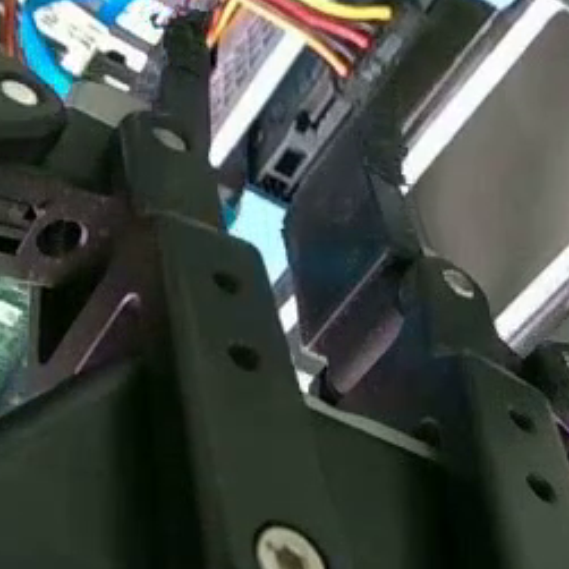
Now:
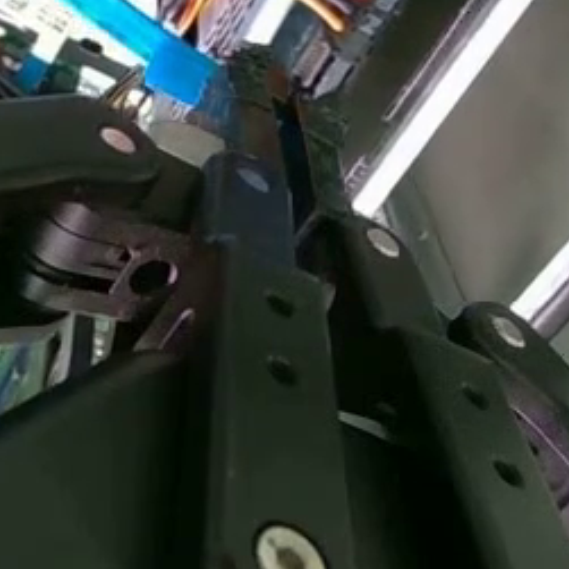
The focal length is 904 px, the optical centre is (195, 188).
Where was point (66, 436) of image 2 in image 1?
on the gripper
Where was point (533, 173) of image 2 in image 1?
[521, 204]
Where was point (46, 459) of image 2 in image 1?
on the gripper
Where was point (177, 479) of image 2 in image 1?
on the gripper
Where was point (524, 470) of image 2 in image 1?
on the gripper
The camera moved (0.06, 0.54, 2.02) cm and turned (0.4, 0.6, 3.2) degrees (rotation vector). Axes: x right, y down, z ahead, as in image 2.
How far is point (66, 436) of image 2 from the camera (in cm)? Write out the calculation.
Same point in image 1: it moves with the camera, so can't triangulate
Depth ~ 7.5 cm
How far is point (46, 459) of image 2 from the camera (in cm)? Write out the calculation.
Same point in image 1: it moves with the camera, so can't triangulate
Depth ~ 7.2 cm
